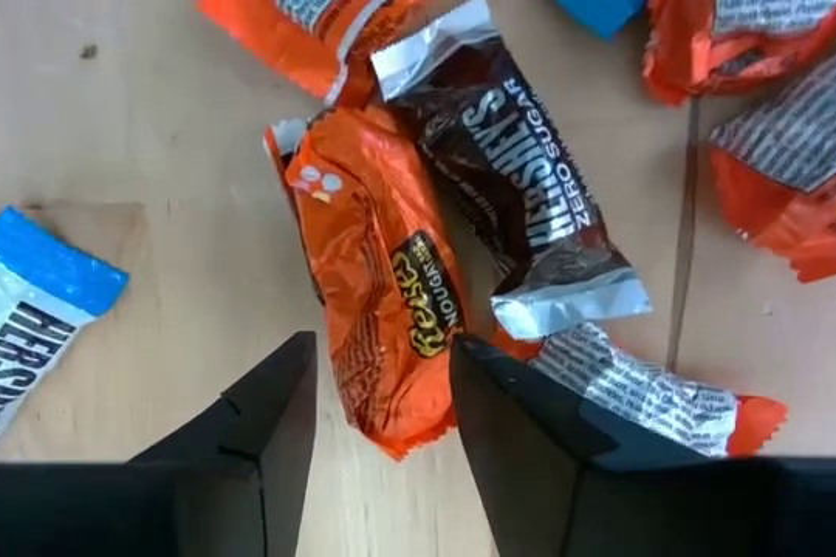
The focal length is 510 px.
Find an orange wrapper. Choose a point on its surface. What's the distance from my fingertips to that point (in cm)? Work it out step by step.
Where the fingertips would meet: at (397, 362), depth ≈ 10.9 cm
Orange wrapper: at (380, 256), depth ≈ 11.1 cm
Ahead = object depth − fingertip depth = 11.1 − 10.9 = 0.2 cm
Right of the fingertips ≈ -0.4 cm
Down from the fingertips ≈ -2.3 cm
Distance = √(ahead² + right² + down²) = √(0.2² + (-0.4)² + (-2.3)²) = 2.3 cm
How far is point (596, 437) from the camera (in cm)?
6.2
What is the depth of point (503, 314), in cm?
10.6
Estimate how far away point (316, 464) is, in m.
0.142
